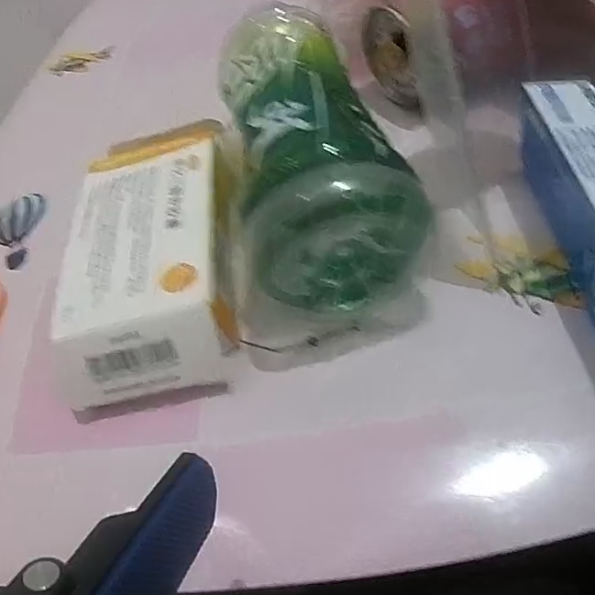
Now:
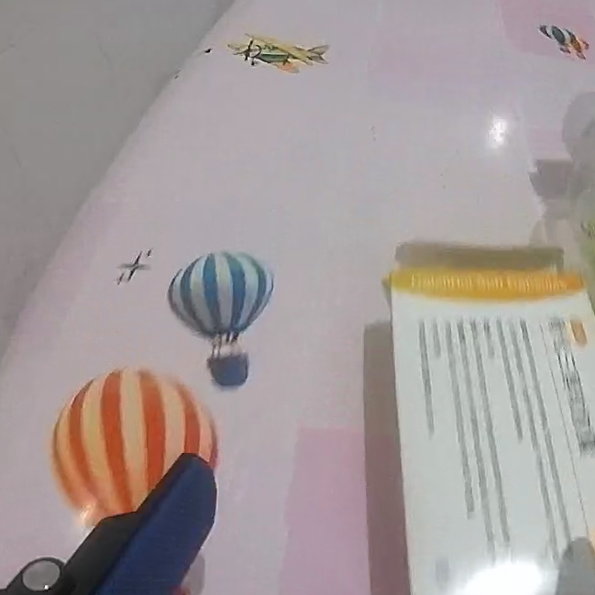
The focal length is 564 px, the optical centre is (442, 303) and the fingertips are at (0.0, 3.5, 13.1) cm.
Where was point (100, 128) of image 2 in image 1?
out of view
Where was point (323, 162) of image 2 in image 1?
[90, 124]
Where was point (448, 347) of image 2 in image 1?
[104, 194]
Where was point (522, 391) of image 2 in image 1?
[139, 205]
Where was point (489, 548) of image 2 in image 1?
[93, 295]
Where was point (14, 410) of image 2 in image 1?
out of view
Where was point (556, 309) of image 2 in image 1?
[183, 153]
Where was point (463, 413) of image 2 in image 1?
[99, 227]
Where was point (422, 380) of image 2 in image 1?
[85, 216]
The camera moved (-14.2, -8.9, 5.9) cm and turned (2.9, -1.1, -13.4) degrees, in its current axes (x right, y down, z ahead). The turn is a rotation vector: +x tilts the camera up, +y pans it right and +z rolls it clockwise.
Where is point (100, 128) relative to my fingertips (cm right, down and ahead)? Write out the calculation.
Same point in image 1: out of view, so can't triangulate
Depth by eye: about 24.5 cm
Right of the camera: about -17.9 cm
Down from the camera: about -9.1 cm
From the fingertips = (right, down, depth) - fingertips = (-17.9, -9.1, 24.5) - (0.0, 3.5, 13.1) = (-17.9, -12.6, 11.4) cm
Would closing now pinch that exact spot? no
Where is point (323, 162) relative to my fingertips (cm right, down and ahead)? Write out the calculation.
Same point in image 1: (90, 124)
Lens distortion: too large to triangulate
Depth by eye: about 27.1 cm
Right of the camera: about -5.9 cm
Down from the camera: about -7.0 cm
From the fingertips = (right, down, depth) - fingertips = (-5.9, -7.0, 27.1) - (0.0, 3.5, 13.1) = (-5.9, -10.5, 14.0) cm
Would closing now pinch that exact spot? no
